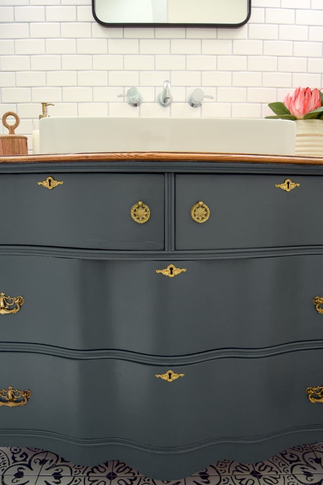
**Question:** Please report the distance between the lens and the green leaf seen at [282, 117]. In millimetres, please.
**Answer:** 1556 millimetres.

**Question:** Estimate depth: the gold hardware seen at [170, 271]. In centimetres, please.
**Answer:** 114.0 centimetres.

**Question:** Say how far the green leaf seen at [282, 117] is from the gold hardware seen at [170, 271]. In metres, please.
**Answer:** 0.734 metres.

